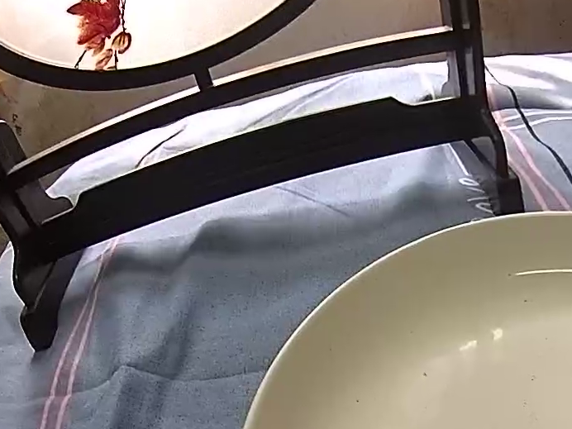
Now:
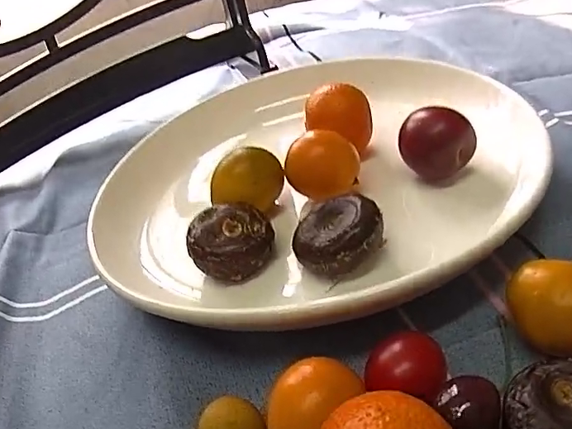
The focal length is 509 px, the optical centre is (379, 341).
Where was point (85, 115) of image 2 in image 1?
[243, 182]
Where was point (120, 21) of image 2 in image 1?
[303, 62]
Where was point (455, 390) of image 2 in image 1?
out of view
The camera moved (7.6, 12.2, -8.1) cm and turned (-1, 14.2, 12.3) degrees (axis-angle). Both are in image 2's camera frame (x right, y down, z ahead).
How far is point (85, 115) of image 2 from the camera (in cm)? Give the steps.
In image 1: (243, 182)
Lens distortion: too large to triangulate
Depth ≈ 37.2 cm
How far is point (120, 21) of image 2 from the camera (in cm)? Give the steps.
In image 1: (303, 62)
Lens distortion: too large to triangulate
Depth ≈ 33.5 cm
